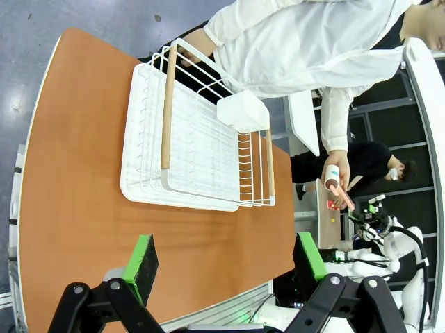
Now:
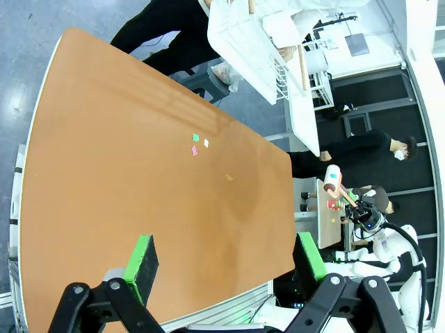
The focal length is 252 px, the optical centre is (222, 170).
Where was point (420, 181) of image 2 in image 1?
[419, 181]
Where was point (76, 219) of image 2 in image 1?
[75, 220]
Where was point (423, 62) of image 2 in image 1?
[422, 62]
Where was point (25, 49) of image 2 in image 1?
[24, 49]
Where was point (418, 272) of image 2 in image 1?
[420, 271]
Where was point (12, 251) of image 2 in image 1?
[12, 251]
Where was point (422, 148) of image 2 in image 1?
[421, 148]
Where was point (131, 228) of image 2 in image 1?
[130, 229]
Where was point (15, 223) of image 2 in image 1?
[15, 223]
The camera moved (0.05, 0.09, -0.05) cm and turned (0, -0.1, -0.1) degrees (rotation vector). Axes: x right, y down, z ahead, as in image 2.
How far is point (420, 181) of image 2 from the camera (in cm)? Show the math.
In image 1: (419, 181)
Lens distortion: too large to triangulate
Depth ≈ 264.6 cm
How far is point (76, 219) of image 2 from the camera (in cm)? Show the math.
In image 1: (75, 220)
Lens distortion: too large to triangulate
Depth ≈ 36.9 cm
